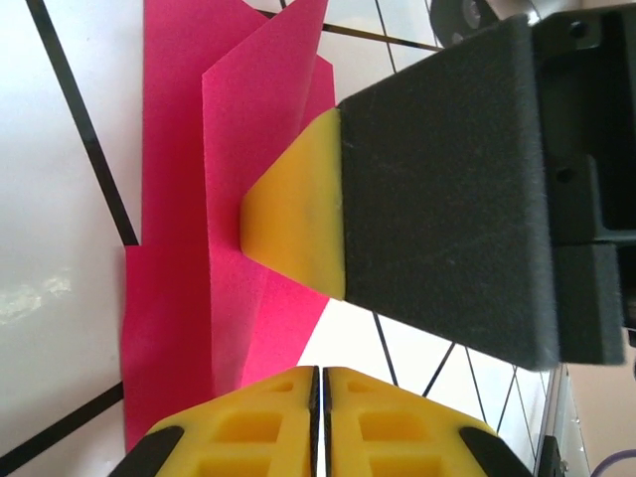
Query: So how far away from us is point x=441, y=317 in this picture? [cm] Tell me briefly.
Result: 6.2 centimeters.
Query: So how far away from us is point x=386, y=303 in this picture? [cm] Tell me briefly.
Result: 6.9 centimeters.
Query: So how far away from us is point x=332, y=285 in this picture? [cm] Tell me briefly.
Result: 7.5 centimeters.
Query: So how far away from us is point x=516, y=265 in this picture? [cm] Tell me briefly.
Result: 5.4 centimeters.
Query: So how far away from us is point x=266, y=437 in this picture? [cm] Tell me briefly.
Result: 7.3 centimeters.
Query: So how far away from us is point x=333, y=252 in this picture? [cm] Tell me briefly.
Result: 7.5 centimeters.
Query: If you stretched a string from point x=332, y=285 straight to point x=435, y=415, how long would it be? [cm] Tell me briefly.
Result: Best guess: 2.9 centimeters.
